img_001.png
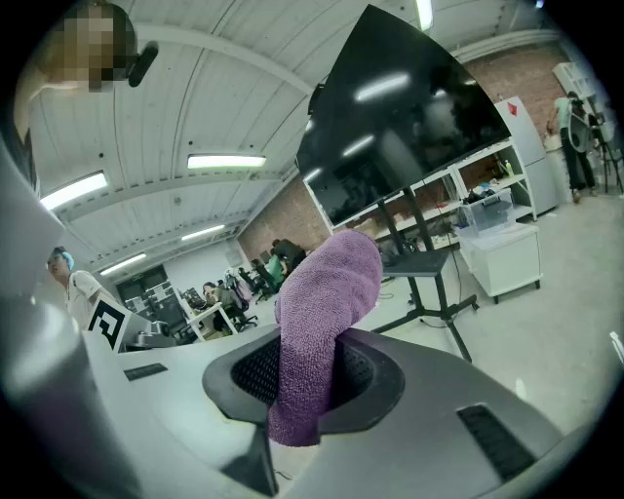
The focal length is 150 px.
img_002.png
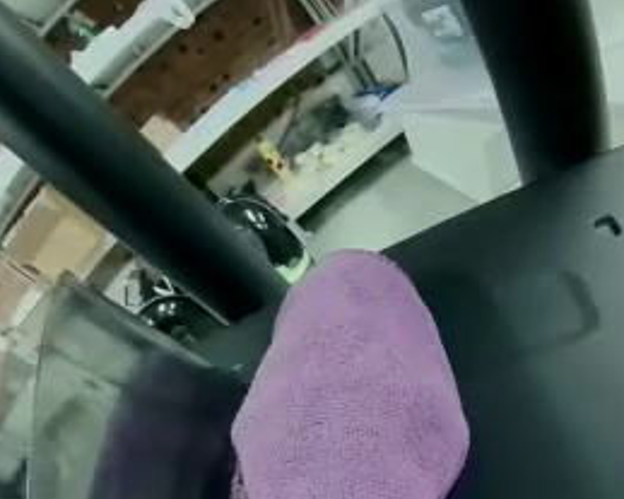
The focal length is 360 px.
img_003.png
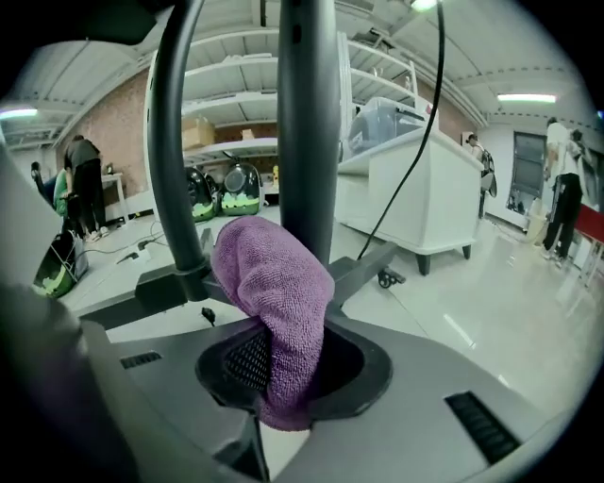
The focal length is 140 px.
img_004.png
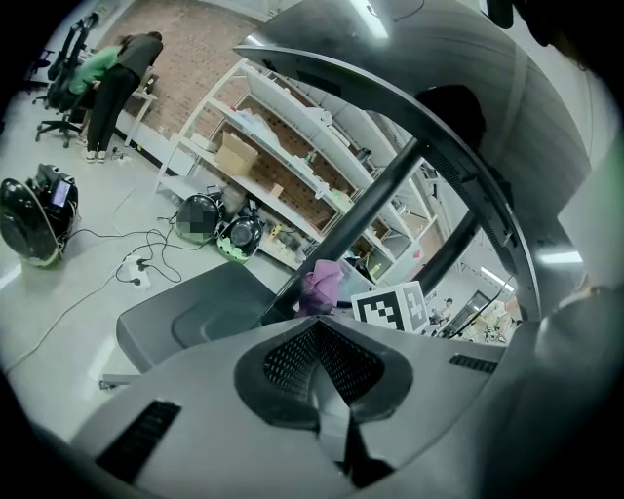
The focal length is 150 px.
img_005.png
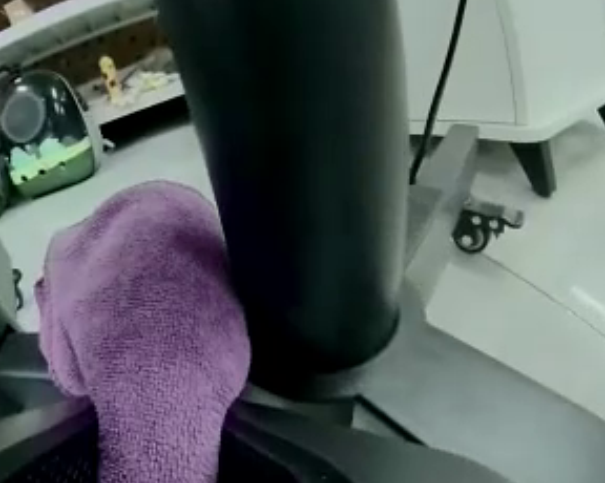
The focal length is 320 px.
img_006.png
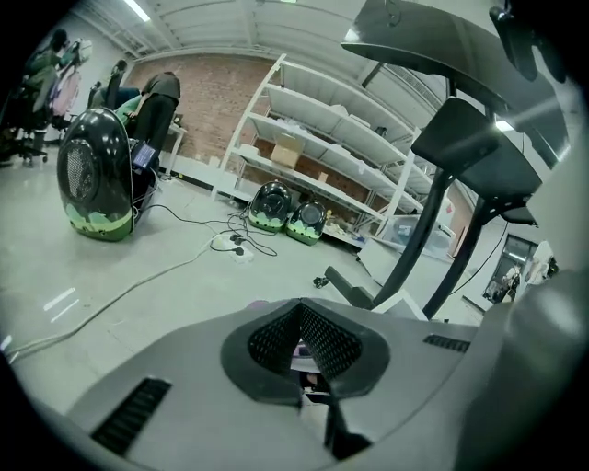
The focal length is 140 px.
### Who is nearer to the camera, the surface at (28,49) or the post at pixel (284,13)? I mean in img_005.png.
Of the two, the surface at (28,49) and the post at pixel (284,13), the one nearest the camera is the post at pixel (284,13).

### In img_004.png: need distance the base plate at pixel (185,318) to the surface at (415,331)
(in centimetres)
As the crow flies, the base plate at pixel (185,318) to the surface at (415,331) is 26 centimeters.

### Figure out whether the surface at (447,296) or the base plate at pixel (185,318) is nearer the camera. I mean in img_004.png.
Of the surface at (447,296) and the base plate at pixel (185,318), the one nearer the lens is the base plate at pixel (185,318).

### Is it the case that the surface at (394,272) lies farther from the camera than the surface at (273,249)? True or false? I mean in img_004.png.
True

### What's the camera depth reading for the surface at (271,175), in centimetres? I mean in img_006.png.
The surface at (271,175) sits 197 centimeters from the camera.

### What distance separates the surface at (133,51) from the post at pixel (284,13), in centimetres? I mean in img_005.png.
Taking depth into account, the surface at (133,51) and the post at pixel (284,13) are 196 centimeters apart.

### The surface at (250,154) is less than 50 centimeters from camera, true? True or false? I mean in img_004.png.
False

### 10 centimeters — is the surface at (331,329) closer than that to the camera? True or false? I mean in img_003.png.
True

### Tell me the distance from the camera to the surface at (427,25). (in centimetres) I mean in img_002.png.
The surface at (427,25) sits 98 centimeters from the camera.

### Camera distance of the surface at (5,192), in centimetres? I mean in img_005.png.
The surface at (5,192) is at a depth of 75 centimeters.

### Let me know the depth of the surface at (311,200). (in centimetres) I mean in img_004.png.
The camera's distance to the surface at (311,200) comes out to 207 centimeters.

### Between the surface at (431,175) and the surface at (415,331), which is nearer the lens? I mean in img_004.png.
Weighing the surface at (415,331) against the surface at (431,175) for camera distance, the nearer is the surface at (415,331).

